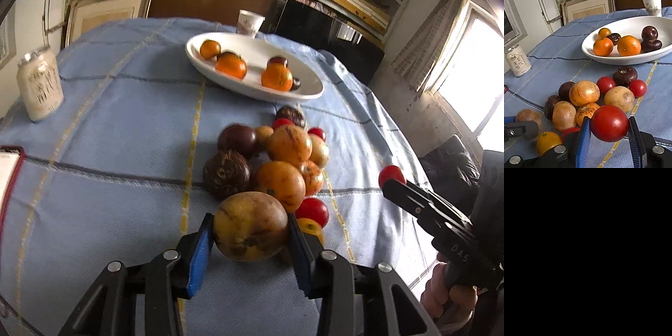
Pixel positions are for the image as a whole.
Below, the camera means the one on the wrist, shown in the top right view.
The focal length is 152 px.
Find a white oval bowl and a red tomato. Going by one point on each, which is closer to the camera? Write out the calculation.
White oval bowl: at (670, 35), depth ≈ 34.7 cm
Red tomato: at (609, 123), depth ≈ 11.0 cm
Compare the depths: 11.0 < 34.7
Closer to the camera: red tomato
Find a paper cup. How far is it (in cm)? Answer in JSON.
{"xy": [652, 5], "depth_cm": 47.3}
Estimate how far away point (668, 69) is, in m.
0.264
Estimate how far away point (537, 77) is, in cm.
37.9
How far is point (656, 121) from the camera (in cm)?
19.0
